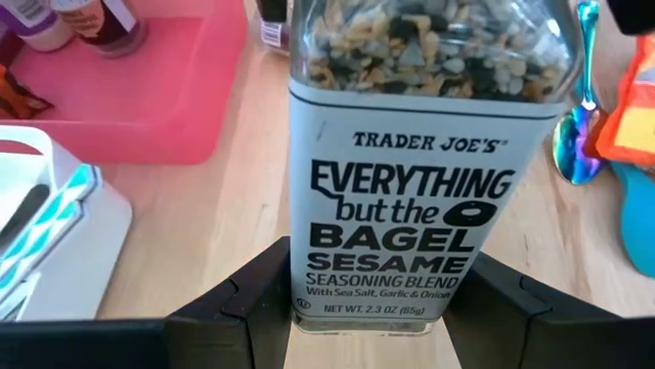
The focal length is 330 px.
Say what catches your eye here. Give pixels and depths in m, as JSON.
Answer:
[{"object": "shiny spoon", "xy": [576, 129], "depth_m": 0.222}, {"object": "white bin", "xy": [56, 231], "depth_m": 0.164}, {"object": "seasoning jar", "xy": [425, 154], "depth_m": 0.053}, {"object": "pink bin", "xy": [154, 103], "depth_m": 0.293}]

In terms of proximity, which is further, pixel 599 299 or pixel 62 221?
pixel 599 299

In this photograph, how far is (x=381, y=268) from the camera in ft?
0.241

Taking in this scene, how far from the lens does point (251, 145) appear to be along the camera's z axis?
263mm

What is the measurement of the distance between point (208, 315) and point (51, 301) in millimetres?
189

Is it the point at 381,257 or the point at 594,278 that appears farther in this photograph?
the point at 594,278

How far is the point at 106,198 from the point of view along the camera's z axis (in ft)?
0.723

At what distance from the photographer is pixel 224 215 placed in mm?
242

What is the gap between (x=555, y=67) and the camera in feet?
0.148

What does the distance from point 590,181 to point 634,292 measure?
0.233 ft

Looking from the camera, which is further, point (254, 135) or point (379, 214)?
point (254, 135)

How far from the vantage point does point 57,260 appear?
18.5 cm

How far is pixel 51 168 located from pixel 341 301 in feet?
0.609

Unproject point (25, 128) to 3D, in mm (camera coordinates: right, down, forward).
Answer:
(-181, -35, 194)

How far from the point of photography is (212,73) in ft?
0.803

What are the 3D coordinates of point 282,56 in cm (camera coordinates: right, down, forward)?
(-4.3, -11.8, 29.8)

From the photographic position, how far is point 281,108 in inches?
10.80
